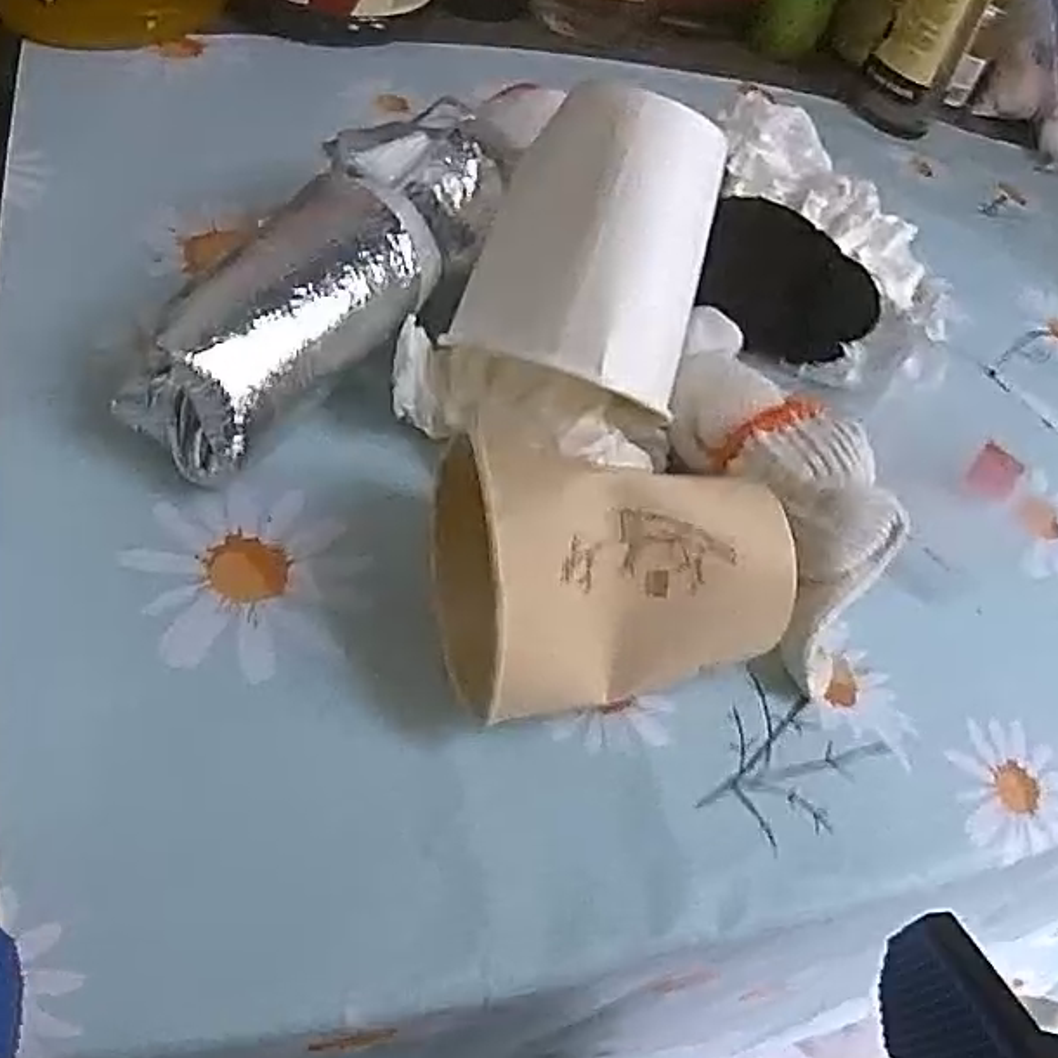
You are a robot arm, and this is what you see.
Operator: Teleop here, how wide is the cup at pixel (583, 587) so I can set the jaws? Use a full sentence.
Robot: The real-world width of the cup at pixel (583, 587) is close to 6.0 cm.
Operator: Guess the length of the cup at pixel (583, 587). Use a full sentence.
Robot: The object referred to as the cup at pixel (583, 587) is roughly 9.6 cm long.
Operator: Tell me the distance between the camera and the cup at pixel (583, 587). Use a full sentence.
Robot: In camera coordinates, the cup at pixel (583, 587) has a depth of 26.0 cm.
